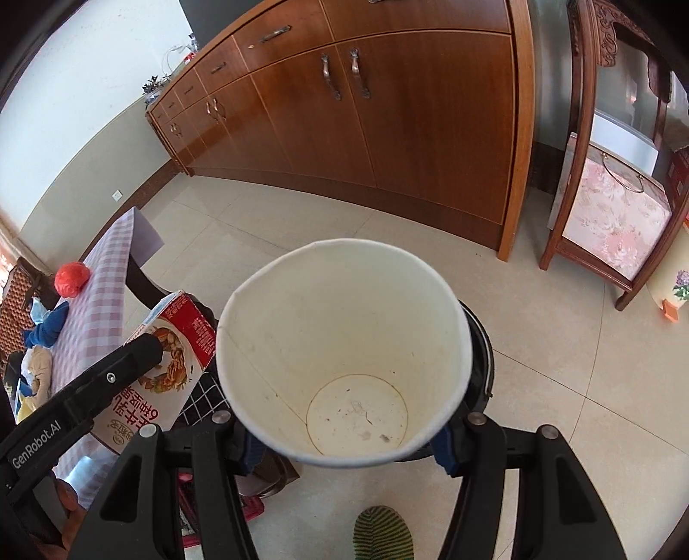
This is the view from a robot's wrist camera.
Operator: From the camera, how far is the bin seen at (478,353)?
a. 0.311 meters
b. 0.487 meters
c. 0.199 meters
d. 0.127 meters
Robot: a
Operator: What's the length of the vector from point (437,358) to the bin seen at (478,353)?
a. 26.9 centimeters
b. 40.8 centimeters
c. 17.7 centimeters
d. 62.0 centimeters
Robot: a
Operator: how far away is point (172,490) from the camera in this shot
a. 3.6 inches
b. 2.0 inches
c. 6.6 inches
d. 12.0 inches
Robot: b
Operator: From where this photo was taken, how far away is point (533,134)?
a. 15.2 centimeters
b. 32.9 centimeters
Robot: b
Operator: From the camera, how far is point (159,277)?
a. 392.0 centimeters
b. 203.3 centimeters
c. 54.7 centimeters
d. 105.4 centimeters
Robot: d
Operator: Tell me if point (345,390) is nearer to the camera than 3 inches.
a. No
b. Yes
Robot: a
